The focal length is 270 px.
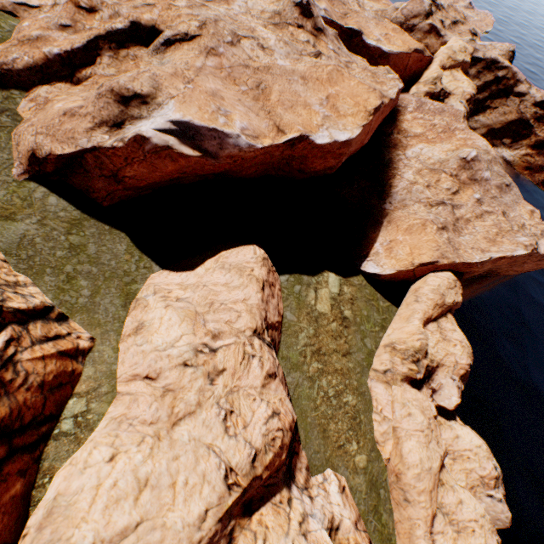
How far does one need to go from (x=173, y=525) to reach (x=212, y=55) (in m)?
29.1

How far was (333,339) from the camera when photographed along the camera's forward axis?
72.8 feet

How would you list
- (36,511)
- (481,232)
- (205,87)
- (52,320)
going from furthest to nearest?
(481,232) → (205,87) → (52,320) → (36,511)

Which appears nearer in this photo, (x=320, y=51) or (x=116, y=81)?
(x=116, y=81)

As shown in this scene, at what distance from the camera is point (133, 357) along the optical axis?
45.7ft

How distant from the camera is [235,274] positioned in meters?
18.2

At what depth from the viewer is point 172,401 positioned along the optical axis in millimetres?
12555

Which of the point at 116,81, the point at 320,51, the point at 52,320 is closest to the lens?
the point at 52,320

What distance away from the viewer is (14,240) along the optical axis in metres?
14.6

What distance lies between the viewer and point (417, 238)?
2745 centimetres

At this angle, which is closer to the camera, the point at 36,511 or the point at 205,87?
the point at 36,511

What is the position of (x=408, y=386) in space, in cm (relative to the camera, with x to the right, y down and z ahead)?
(1084, 908, 2161)

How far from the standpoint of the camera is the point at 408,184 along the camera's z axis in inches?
1258

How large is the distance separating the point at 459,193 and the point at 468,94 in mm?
25438

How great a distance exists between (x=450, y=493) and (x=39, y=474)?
23882 mm

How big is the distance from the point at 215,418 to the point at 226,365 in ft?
8.20

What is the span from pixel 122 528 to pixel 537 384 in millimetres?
38332

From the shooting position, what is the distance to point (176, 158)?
1630cm

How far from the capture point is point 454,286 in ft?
84.8

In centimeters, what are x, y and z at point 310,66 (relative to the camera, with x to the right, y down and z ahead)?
(360, -1911, 2533)

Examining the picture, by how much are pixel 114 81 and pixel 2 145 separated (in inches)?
302

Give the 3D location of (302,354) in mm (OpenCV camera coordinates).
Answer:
(2227, 6118, 20078)

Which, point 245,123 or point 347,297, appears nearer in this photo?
point 245,123
